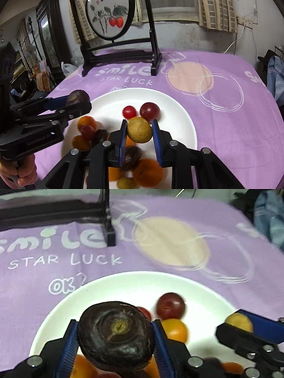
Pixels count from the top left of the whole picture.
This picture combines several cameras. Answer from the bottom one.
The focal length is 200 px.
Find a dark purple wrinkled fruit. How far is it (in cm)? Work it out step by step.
Position in the image: (116, 338)
Edges: (78, 337), (154, 337)
Apparent size = 154 − 78 = 76 px
Real size ≈ 4.4 cm
Depth = focal length × real size / apparent size = 200 × 4.4 / 76 = 11.6 cm
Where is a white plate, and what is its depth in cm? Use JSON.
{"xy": [205, 294], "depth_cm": 24.7}
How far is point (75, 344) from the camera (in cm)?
10.9
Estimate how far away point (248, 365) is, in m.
0.18
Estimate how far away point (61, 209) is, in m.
0.38
